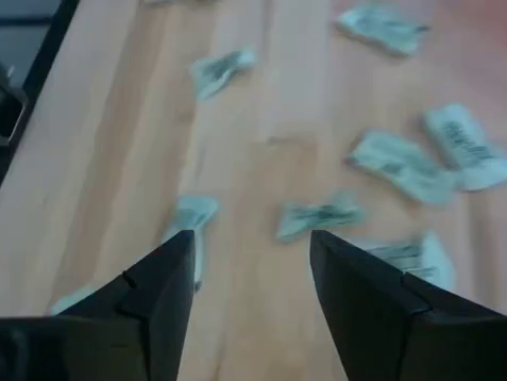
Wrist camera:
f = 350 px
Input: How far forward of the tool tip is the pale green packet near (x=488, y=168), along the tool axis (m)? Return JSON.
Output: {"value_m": 0.099}
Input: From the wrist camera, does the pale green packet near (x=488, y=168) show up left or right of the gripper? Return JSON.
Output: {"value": "right"}
